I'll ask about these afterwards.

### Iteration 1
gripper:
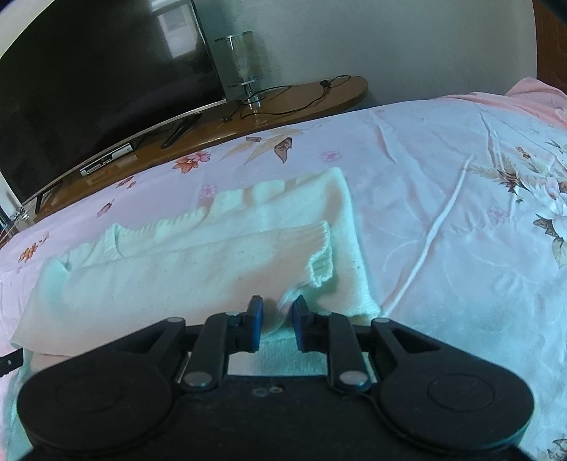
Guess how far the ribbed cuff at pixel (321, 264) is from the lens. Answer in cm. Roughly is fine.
The camera sees the ribbed cuff at pixel (321, 264) at a depth of 16 centimetres.


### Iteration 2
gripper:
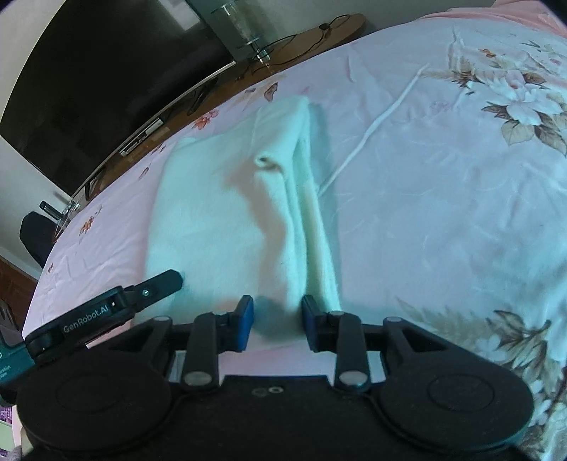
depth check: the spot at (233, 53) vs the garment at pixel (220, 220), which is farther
Out of the spot at (233, 53) and the garment at pixel (220, 220), the one further from the camera is the spot at (233, 53).

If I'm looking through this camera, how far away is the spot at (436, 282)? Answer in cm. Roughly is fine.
The distance between the lens and the spot at (436, 282) is 13 centimetres.

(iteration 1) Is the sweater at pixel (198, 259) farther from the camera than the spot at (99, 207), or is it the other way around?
From the camera's viewpoint, the farther of the sweater at pixel (198, 259) and the spot at (99, 207) is the spot at (99, 207).


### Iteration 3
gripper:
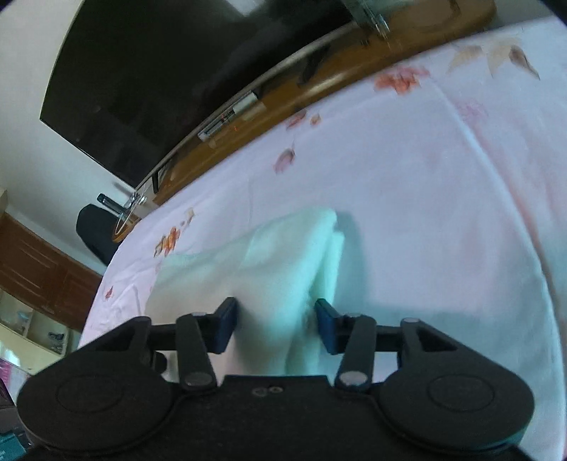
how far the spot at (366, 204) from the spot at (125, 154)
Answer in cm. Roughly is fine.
The distance of the spot at (366, 204) from the spot at (125, 154) is about 117 centimetres.


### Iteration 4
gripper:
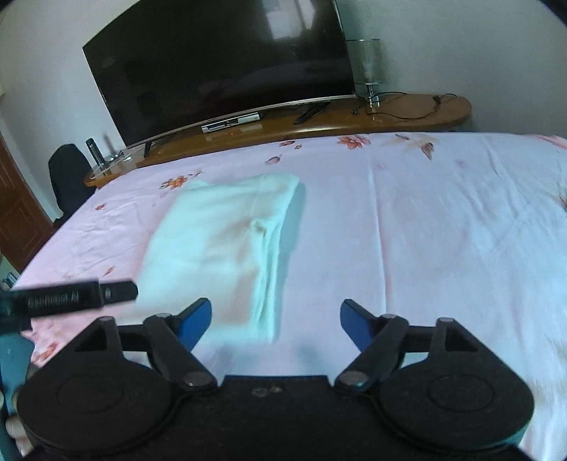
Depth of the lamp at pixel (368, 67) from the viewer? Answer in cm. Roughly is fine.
Measured from the camera, the lamp at pixel (368, 67) is 84 centimetres away.

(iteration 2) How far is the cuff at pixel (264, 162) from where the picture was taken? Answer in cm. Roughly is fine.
Judging by eye, the cuff at pixel (264, 162) is 20 centimetres from the camera.

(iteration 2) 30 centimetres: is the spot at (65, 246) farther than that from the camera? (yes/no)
yes

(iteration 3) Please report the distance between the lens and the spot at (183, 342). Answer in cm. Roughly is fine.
The spot at (183, 342) is at a depth of 7 centimetres.

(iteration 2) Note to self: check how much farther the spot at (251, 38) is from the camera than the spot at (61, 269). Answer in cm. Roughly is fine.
Relative to the spot at (61, 269), the spot at (251, 38) is further back by 28 centimetres.

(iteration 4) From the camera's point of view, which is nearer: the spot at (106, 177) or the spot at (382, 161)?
Of the spot at (106, 177) and the spot at (382, 161), the shallower in depth is the spot at (382, 161).

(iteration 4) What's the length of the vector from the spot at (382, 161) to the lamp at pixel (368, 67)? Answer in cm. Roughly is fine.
From the spot at (382, 161) to the lamp at pixel (368, 67) it is 72 centimetres.

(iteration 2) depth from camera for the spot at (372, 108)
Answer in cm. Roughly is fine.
The distance between the lens and the spot at (372, 108) is 25 centimetres.

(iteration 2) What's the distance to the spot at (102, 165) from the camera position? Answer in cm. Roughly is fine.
Seen from the camera, the spot at (102, 165) lies at a depth of 107 centimetres.

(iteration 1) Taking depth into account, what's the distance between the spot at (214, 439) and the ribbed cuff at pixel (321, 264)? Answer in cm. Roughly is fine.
The distance of the spot at (214, 439) from the ribbed cuff at pixel (321, 264) is about 13 centimetres.

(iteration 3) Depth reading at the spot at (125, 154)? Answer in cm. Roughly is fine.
The camera's distance to the spot at (125, 154) comes out to 101 centimetres.

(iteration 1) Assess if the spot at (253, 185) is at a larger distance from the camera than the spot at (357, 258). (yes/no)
yes

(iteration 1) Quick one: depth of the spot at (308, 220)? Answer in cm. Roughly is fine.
From where the picture was taken, the spot at (308, 220) is about 22 centimetres away.

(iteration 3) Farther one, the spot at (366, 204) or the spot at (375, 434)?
Between the spot at (366, 204) and the spot at (375, 434), the object deeper in the scene is the spot at (366, 204).

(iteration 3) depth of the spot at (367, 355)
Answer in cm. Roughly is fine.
The camera is separated from the spot at (367, 355) by 7 centimetres.

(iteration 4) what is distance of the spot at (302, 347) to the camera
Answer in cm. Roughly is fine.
The camera's distance to the spot at (302, 347) comes out to 22 centimetres.

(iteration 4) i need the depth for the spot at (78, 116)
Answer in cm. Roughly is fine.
The distance between the lens and the spot at (78, 116) is 146 centimetres.

